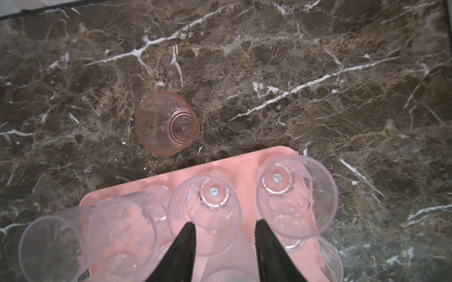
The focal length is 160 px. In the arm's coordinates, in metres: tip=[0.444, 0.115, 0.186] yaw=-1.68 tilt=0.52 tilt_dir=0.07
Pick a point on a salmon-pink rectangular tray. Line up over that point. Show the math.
Salmon-pink rectangular tray: pixel (239, 166)
Going straight down, the gripper lands at: (234, 176)
Gap right in the image ≈ 0.008 m
Gap up in the image ≈ 0.016 m
Image right, in the arm's axes = (cos(yaw), sin(yaw)) = (cos(-1.68), sin(-1.68)) = (-0.109, -0.994)
Image up, in the arm's axes = (-sin(yaw), cos(yaw)) = (0.994, -0.109)
Move = gap right × image right + gap up × image up = 0.008 × (-0.109, -0.994) + 0.016 × (0.994, -0.109) = (0.015, -0.010) m
Target = tip + move = (0.444, 0.115) + (0.015, -0.010) = (0.459, 0.105) m
Distance to move = √(0.015² + (-0.010)²) = 0.018 m
Already lined up (within 0.02 m)? 0.018 < 0.02, so yes
